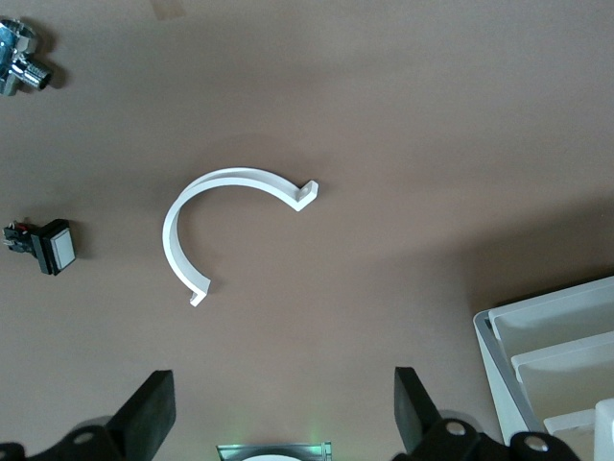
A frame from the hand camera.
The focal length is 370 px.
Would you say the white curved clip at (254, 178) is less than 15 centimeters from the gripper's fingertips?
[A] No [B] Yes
[A]

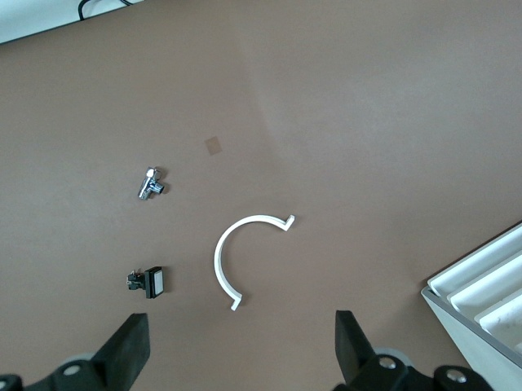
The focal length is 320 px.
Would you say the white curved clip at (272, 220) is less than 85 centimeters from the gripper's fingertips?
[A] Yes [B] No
[A]

